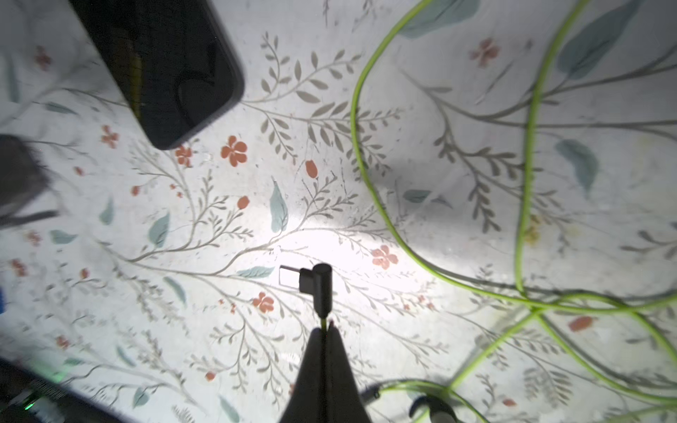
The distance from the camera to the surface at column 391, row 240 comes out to 13.3cm.
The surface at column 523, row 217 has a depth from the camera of 11.5cm.
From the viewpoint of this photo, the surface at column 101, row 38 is 13.5cm away.
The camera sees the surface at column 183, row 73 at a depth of 12.9cm.
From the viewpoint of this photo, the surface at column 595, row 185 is 10.6cm away.
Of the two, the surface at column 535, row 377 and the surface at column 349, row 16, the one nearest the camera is the surface at column 349, row 16.
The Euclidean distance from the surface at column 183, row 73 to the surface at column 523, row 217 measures 18.9cm.
